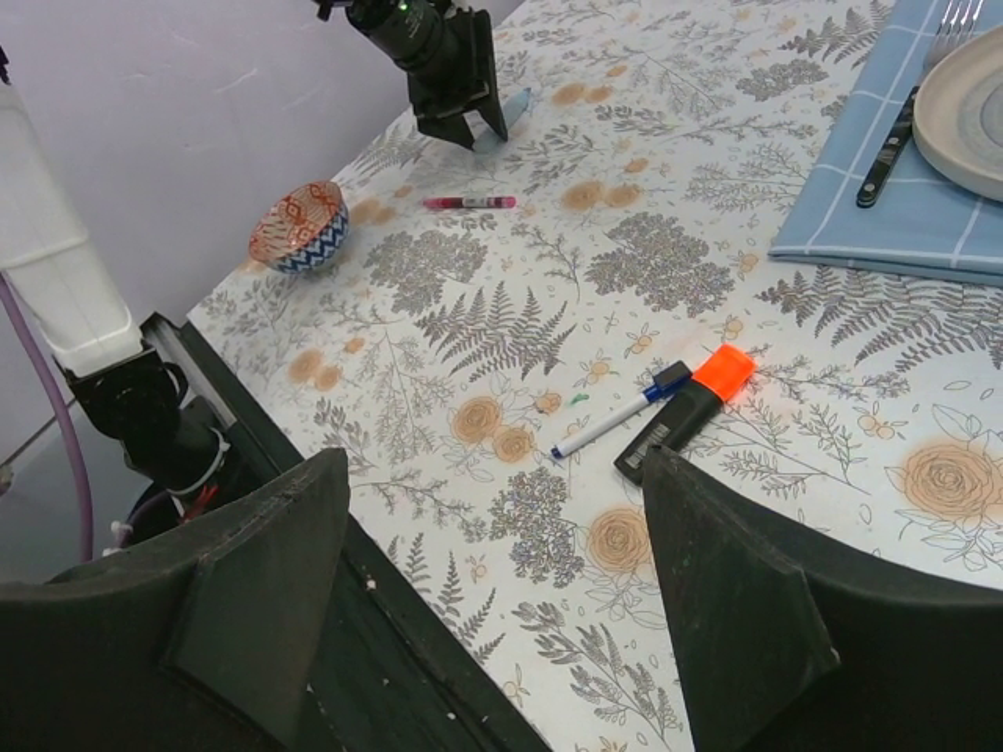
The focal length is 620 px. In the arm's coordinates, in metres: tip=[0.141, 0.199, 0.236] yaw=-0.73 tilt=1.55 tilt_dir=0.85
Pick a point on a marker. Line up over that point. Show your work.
Marker: pixel (674, 376)
Going straight down, the gripper lands at: (683, 673)
Offset right in the picture ≈ 0.027 m
Offset up in the picture ≈ 0.172 m
Picture right, in the arm's axes = (cos(yaw), sin(yaw)) = (cos(-0.73), sin(-0.73)) = (0.745, -0.667)
Picture up, in the arm's axes = (-sin(yaw), cos(yaw)) = (0.667, 0.745)
Move = offset right × picture right + offset up × picture up = 0.027 × (0.745, -0.667) + 0.172 × (0.667, 0.745) = (0.135, 0.110) m
New position = tip + move = (0.141, 0.199) + (0.135, 0.110) = (0.276, 0.309) m
Distance to move = √(0.135² + 0.110²) = 0.174 m
Lined up to begin with (within 0.02 m)? 0.174 ≥ 0.02, so no
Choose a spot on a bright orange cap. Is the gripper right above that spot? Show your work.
Bright orange cap: pixel (729, 367)
Going straight down, the gripper lands at: (683, 673)
Offset right in the picture ≈ 0.060 m
Offset up in the picture ≈ 0.167 m
Picture right, in the arm's axes = (cos(yaw), sin(yaw)) = (cos(-0.73), sin(-0.73)) = (0.745, -0.667)
Picture up, in the arm's axes = (-sin(yaw), cos(yaw)) = (0.667, 0.745)
Move = offset right × picture right + offset up × picture up = 0.060 × (0.745, -0.667) + 0.167 × (0.667, 0.745) = (0.156, 0.084) m
New position = tip + move = (0.141, 0.199) + (0.156, 0.084) = (0.297, 0.283) m
Distance to move = √(0.156² + 0.084²) = 0.177 m
Lined up (within 0.02 m)? 0.177 ≥ 0.02, so no
